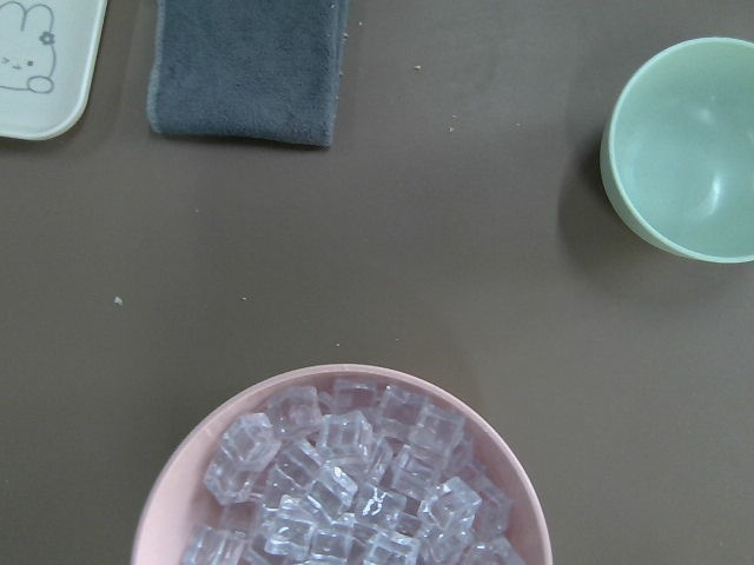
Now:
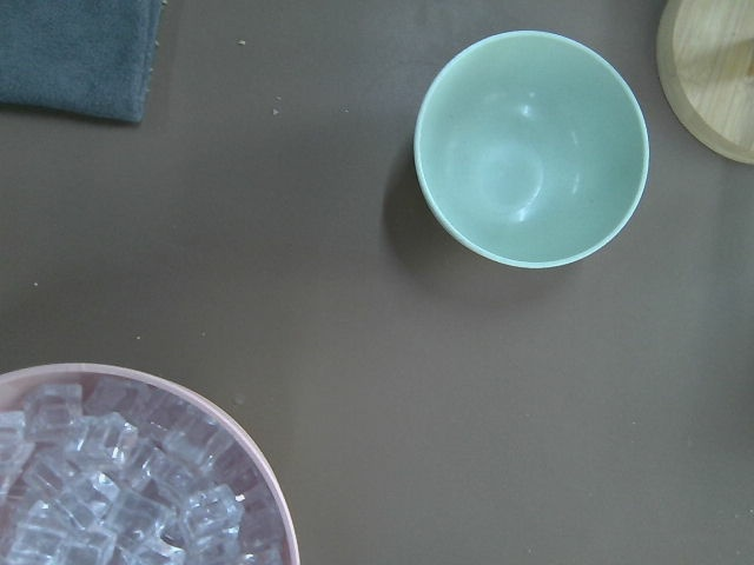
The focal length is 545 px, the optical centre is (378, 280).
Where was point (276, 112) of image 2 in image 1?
[452, 129]
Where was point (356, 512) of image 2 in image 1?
[549, 507]
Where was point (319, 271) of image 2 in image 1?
[501, 276]
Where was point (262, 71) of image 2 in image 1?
[437, 92]
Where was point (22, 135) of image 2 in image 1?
[226, 164]
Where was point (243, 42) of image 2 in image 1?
[418, 67]
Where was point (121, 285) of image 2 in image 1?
[320, 296]
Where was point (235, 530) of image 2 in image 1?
[470, 519]
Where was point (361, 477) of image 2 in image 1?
[552, 473]
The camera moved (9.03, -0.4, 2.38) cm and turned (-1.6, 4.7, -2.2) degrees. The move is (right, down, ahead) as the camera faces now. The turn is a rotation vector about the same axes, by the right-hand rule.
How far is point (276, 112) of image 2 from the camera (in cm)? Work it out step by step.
Match in image 1: (452, 129)
Lens distortion: small
Corrected for the turn = (452, 129) rotated by (1.6, -4.7, 2.2) degrees = (413, 116)
Shift in x = 413 − 276 = 137 px
Pixels from centre = 413 − 378 = 35 px
Depth = (focal length × move right − pixels from centre × move ahead) / shift = (545 × 9.03 − 35 × 2.38) / 137 = (4921.35 − 83.3) / 137 = 4838.05 / 137 = 35.3 cm
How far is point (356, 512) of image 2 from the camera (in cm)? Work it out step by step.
Match in image 1: (549, 507)
Lens distortion: small
Corrected for the turn = (549, 507) rotated by (1.6, -4.7, 2.2) degrees = (491, 490)
Shift in x = 491 − 356 = 135 px
Pixels from centre = 491 − 378 = 113 px
Depth = (focal length × move right − pixels from centre × move ahead) / shift = (545 × 9.03 − 113 × 2.38) / 135 = (4921.35 − 268.94) / 135 = 4652.41 / 135 = 34.5 cm
